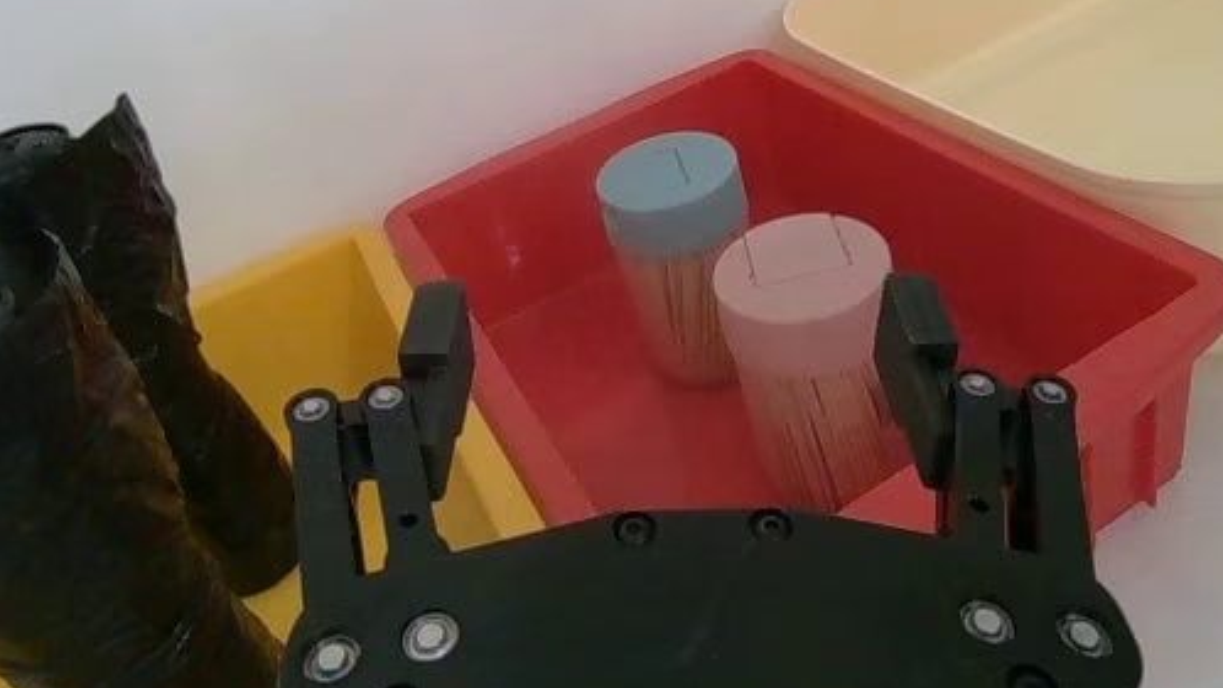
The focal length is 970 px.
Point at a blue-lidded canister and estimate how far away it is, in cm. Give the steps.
Pixel: (671, 192)
Opposite edges: (659, 135), (713, 382)
Size in the image = √((713 - 659)² + (382 - 135)²) = 253 px
Real size ≈ 9.2 cm
Depth = focal length · real size / size in the image = 970 · 9.2 / 253 = 35.3 cm
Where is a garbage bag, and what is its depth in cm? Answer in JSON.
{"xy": [33, 524], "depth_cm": 17.8}
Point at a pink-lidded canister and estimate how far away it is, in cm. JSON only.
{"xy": [801, 281], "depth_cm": 26.4}
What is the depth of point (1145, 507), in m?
0.281
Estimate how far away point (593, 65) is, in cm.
42.9
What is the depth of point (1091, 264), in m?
0.286
